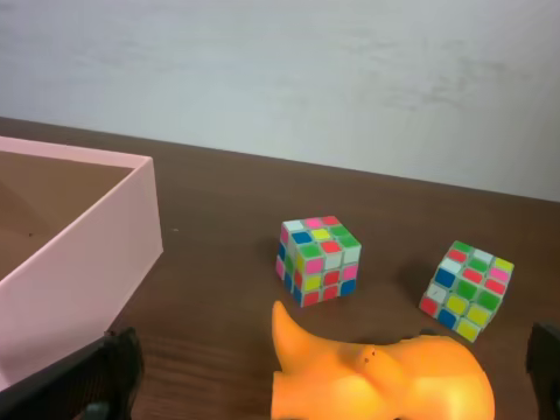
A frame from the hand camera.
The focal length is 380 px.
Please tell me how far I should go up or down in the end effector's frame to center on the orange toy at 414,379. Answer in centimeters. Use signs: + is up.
-11.0
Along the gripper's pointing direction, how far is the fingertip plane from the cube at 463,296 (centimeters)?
18.8
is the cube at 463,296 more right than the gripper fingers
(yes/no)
yes
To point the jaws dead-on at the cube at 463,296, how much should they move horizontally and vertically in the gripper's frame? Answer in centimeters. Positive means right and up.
[11.6, -12.9]
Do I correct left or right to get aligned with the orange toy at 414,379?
right
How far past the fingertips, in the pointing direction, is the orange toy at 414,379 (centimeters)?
8.7
